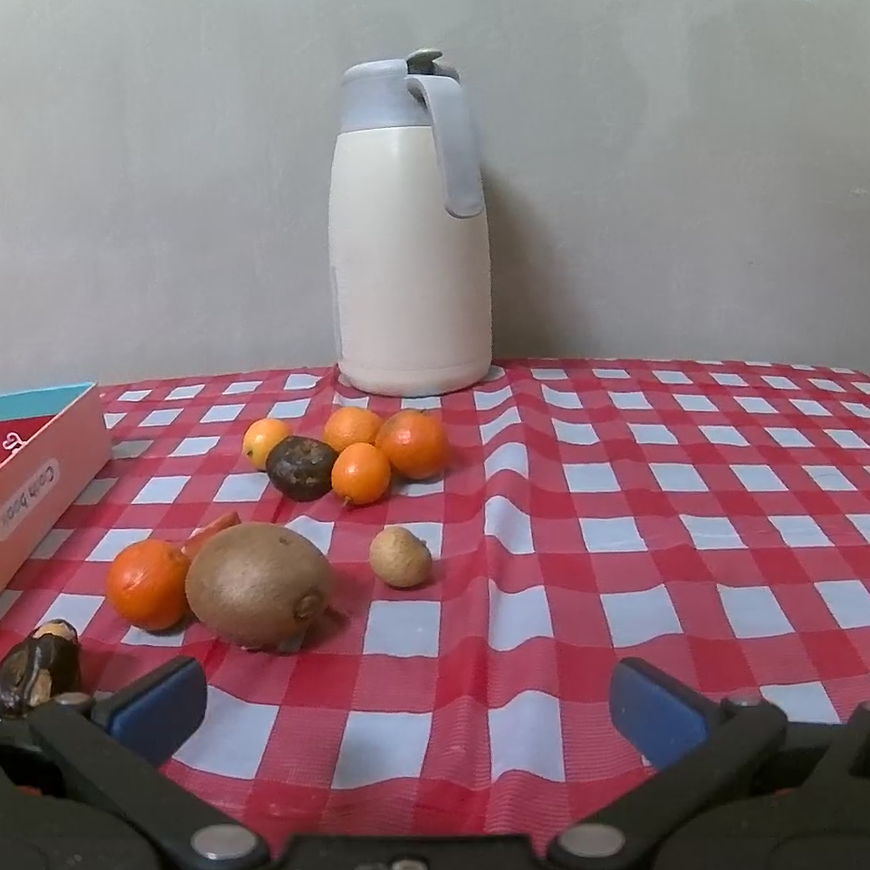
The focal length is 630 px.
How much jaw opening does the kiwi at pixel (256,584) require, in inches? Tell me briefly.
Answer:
2.1 inches or so.
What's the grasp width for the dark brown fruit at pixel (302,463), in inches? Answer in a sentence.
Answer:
I'd estimate 1.5 inches.
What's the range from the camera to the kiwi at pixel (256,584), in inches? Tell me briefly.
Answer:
8.8 inches or so.
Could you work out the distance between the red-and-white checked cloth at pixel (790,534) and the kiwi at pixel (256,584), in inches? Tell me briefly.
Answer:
approx 10.5 inches
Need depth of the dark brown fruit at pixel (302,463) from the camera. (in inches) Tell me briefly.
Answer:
Close to 13.4 inches.
